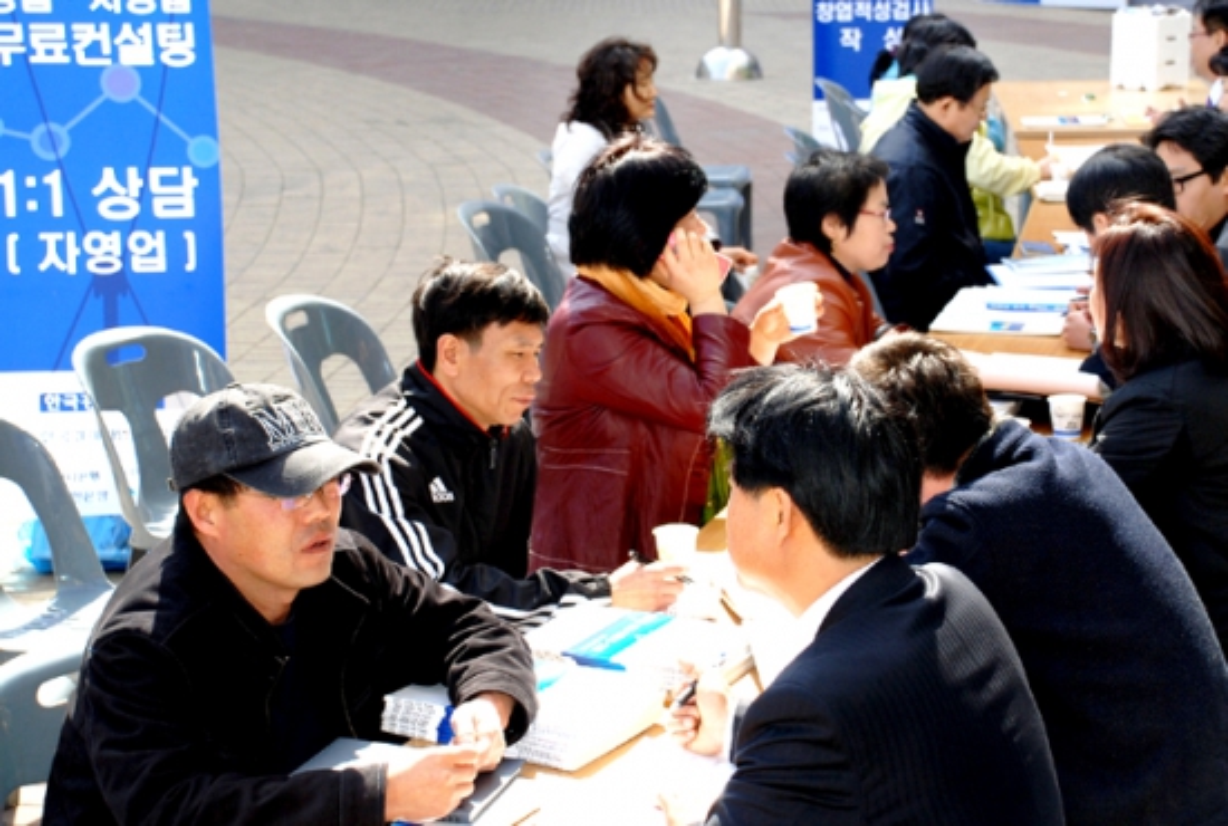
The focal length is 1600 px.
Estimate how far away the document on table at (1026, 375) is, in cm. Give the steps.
Endpoints: (975, 372), (1105, 384)
Real span: about 36.2 cm
Apparent span = sqrt((1105 - 975)^2 + (384 - 372)^2) = 131 px
Distance = focal length * real span / apparent span = 1600 * 36.2 / 131 = 442.1 cm
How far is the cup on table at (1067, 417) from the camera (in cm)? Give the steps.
Endpoints: (1067, 394), (1067, 440)
Real span: about 11.8 cm
Apparent span = 440 - 394 = 46 px
Distance = focal length * real span / apparent span = 1600 * 11.8 / 46 = 410.4 cm
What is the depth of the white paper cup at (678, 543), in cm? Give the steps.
Endpoints: (651, 531), (699, 531)
Real span: about 9.4 cm
Apparent span = 699 - 651 = 48 px
Distance = focal length * real span / apparent span = 1600 * 9.4 / 48 = 313.3 cm
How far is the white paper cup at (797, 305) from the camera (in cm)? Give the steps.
Endpoints: (798, 282), (798, 336)
Real span: about 13.6 cm
Apparent span = 336 - 282 = 54 px
Distance = focal length * real span / apparent span = 1600 * 13.6 / 54 = 403.0 cm
